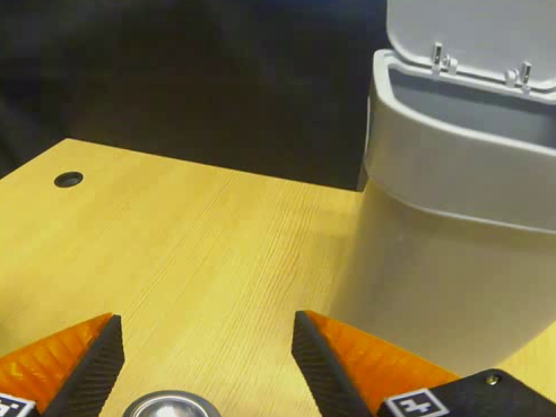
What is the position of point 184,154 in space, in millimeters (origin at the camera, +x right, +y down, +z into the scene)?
(-161, -107, 606)

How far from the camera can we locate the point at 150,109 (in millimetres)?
558

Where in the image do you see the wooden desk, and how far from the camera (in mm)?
(113, 237), 437 mm

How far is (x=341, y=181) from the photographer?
56.8cm

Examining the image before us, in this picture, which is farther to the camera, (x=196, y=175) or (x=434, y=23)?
(x=196, y=175)

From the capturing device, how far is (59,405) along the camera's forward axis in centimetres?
7.0

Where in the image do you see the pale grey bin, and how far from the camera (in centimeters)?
(476, 246), 19.0 centimeters

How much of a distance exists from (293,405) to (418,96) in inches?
13.21

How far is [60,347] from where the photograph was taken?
3.99 inches

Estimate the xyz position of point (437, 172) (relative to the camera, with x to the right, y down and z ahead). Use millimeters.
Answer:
(81, -18, 167)

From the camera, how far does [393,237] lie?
21.0cm

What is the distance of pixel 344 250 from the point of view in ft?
1.50

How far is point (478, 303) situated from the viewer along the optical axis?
221 mm

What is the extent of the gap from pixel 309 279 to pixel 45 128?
2.052ft

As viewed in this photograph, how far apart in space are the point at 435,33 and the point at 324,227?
0.31 m

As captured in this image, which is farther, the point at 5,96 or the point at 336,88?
the point at 5,96

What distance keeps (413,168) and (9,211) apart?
551mm

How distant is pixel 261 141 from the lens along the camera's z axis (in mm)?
557

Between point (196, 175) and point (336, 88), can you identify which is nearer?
point (336, 88)
